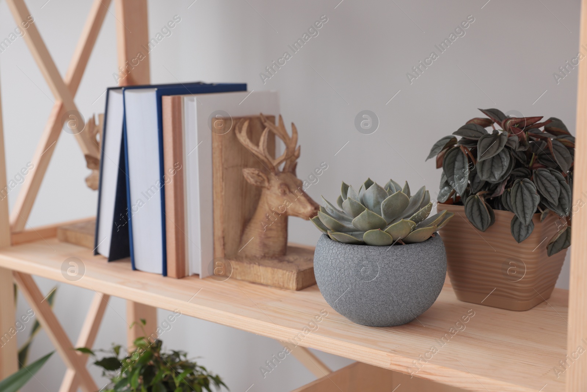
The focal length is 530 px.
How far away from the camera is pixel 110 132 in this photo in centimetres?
79

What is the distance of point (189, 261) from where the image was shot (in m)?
0.75

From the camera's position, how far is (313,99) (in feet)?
3.05

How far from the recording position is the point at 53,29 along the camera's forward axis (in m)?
1.34

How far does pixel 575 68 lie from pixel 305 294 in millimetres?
455

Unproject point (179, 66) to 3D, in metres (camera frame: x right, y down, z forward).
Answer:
(-0.24, -0.27, 1.12)

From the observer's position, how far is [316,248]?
0.57 metres

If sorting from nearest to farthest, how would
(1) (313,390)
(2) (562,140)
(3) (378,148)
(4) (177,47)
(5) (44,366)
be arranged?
(2) (562,140)
(1) (313,390)
(3) (378,148)
(4) (177,47)
(5) (44,366)

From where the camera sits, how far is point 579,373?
1.39 feet

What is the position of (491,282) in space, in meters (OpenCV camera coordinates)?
(0.23, 0.10, 0.61)

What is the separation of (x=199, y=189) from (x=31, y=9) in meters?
1.03

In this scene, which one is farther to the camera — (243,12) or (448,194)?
(243,12)

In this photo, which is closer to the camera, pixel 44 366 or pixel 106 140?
pixel 106 140

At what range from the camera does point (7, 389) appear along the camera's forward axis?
0.86 metres

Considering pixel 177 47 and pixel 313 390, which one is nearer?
pixel 313 390

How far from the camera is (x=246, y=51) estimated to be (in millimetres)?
1016

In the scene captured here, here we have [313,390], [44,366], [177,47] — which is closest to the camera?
[313,390]

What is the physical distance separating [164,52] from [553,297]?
874 mm

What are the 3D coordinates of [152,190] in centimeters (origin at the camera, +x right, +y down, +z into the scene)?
(-20, -1, 74)

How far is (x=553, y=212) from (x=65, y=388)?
36.4 inches

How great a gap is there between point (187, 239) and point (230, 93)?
8.5 inches

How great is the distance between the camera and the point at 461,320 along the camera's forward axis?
584 mm

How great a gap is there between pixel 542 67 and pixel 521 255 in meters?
0.29
